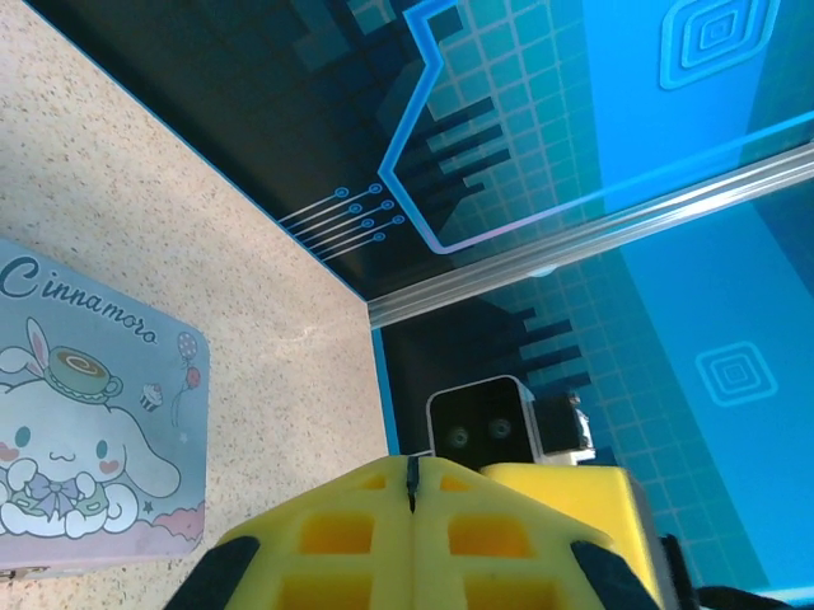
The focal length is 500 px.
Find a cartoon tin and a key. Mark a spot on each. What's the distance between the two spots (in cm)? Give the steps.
Cartoon tin: at (88, 420), depth ≈ 22.1 cm
Key: at (412, 483), depth ≈ 7.8 cm
Difference in the image plane ≈ 14.6 cm
Depth difference = 22.1 − 7.8 = 14.3 cm
Straight-line distance = √(difference in the image plane² + depth difference²) = √(14.6² + 14.3²) = 20.4 cm
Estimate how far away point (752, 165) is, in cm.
70.7
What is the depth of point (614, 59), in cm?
52.8
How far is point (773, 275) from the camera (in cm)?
66.6
